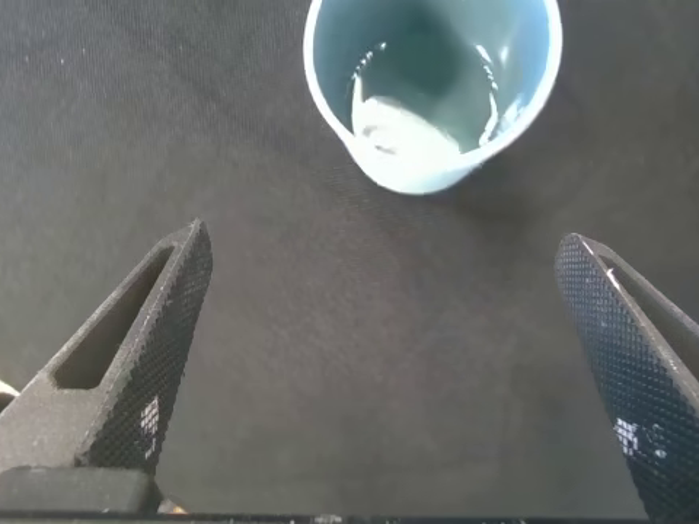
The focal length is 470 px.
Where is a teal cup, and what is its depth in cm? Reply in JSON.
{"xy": [433, 70], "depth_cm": 22.7}
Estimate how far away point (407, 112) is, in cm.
23.1
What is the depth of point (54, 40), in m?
0.247
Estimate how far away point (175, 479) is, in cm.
25.3
